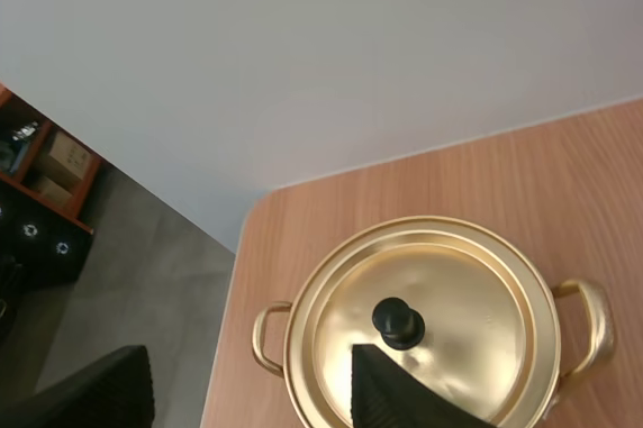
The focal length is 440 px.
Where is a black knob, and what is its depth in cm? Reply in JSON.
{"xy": [397, 324], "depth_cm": 24.7}
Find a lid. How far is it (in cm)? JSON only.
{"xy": [459, 310], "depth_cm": 25.8}
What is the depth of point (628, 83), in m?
0.33
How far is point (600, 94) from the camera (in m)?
0.35
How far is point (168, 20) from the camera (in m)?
0.33
